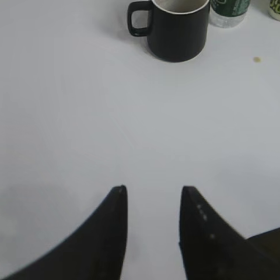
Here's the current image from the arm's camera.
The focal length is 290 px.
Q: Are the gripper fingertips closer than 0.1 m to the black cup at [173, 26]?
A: No
